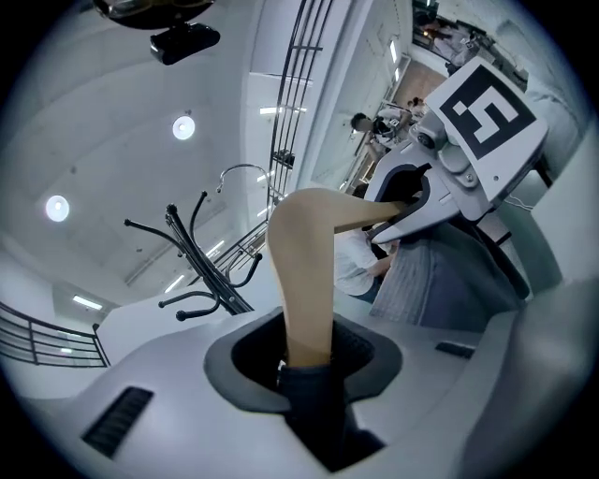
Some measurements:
- How far away does the spot at pixel (291, 283) sit from the point where this was shot? Answer in inches.
- 3.3in
- 2in: is the spot at pixel (292, 239) farther than that from the camera? (yes/no)
- yes
- Find the distance between the spot at pixel (292, 239) and the spot at pixel (427, 181). Answer in inches.
- 5.5in
- Estimate the camera's range to the spot at pixel (427, 181). Answer in inches.
- 4.1in
- Please report the distance between the lens and the spot at pixel (308, 221). Answer in inches.
- 4.0in
- How far off is the spot at pixel (308, 221) from the spot at pixel (291, 283)? Answer in inches.
- 1.8in
- From the camera's point of view, which is nearer: the spot at pixel (418, 227) or the spot at pixel (306, 293)?
- the spot at pixel (306, 293)
